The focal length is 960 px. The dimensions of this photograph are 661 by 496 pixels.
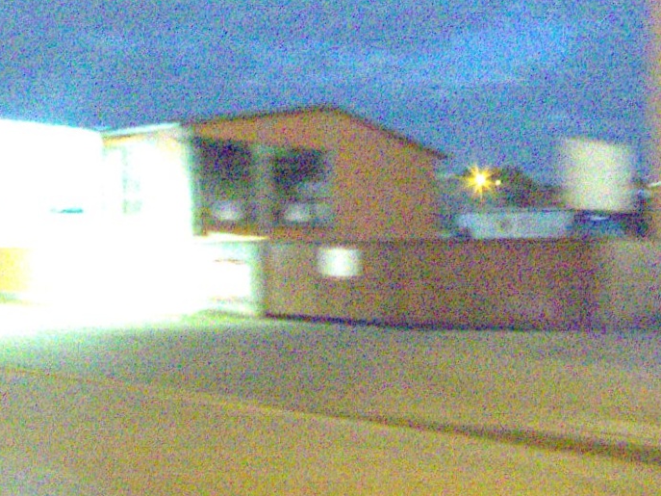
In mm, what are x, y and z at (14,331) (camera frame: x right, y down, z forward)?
(-5730, 1483, 17373)

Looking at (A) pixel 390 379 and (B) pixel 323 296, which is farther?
(B) pixel 323 296

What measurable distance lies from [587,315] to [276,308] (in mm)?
6789

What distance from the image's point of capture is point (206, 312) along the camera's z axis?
70.8 ft

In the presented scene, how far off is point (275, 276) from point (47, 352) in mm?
6455

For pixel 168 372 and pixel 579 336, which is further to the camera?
pixel 579 336

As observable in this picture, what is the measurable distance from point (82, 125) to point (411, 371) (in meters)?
13.6

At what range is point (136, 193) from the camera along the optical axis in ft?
94.6

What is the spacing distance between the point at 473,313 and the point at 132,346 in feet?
19.9

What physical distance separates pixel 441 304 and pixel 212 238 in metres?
6.37

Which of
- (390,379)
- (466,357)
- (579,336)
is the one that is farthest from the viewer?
(579,336)

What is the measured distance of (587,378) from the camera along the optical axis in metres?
10.1

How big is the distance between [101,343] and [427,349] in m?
5.39

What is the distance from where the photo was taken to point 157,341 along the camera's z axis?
15110 mm

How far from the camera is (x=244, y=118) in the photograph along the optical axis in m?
23.6

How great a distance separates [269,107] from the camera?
24.4 m

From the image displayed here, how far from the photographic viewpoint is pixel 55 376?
12.4 m

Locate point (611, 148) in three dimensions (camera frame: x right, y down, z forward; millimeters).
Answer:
(4943, -1703, 16957)

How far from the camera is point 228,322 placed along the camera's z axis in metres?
19.6

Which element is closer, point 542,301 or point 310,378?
point 310,378

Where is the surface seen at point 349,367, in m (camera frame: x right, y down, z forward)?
(0.23, 1.41, 11.70)

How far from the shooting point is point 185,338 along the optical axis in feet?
49.9

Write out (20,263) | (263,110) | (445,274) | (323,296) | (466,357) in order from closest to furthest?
(466,357)
(445,274)
(323,296)
(263,110)
(20,263)
